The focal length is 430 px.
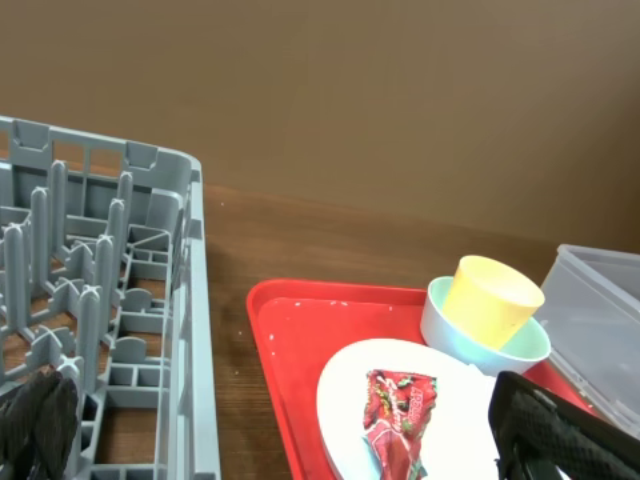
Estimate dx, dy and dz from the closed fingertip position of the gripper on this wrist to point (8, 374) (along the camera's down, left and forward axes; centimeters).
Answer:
(4.6, 17.6, 14.6)

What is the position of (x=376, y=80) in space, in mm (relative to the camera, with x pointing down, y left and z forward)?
(-217, -76, 598)

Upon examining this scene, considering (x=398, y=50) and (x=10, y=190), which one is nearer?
(x=10, y=190)

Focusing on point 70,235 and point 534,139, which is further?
point 534,139

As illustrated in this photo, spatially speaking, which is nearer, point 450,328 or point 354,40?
point 450,328

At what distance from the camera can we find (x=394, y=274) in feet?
1.81

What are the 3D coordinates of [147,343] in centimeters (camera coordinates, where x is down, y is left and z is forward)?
(7.9, 13.3, 32.3)

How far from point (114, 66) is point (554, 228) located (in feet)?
2.55

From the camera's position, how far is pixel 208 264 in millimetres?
439

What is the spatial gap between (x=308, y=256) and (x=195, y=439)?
36.4cm

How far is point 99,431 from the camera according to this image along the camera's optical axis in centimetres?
23.8

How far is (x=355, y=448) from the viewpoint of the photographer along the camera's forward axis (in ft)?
0.98

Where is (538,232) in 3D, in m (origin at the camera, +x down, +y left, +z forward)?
(-0.014, -0.398, 0.828)

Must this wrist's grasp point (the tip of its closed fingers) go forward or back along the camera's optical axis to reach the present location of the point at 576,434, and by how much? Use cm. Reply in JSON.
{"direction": "back", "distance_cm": 2.4}

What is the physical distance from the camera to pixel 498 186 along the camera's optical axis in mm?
746

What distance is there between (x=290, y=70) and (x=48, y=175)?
0.33 metres

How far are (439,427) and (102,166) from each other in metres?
0.37

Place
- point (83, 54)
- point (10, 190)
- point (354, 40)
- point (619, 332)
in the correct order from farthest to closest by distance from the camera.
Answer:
point (354, 40)
point (83, 54)
point (619, 332)
point (10, 190)

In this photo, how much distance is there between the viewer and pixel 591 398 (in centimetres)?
45.0

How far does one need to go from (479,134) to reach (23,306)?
25.14 inches

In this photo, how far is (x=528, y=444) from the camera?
0.277 feet

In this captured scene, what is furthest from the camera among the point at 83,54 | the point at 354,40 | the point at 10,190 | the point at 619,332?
the point at 354,40

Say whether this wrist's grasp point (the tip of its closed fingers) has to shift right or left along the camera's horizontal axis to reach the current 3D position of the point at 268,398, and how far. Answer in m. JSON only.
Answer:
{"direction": "left", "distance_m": 0.030}

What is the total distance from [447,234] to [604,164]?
31.1 centimetres

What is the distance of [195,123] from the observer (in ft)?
1.85

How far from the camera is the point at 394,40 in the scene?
0.58 metres

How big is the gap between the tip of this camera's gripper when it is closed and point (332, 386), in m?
0.24
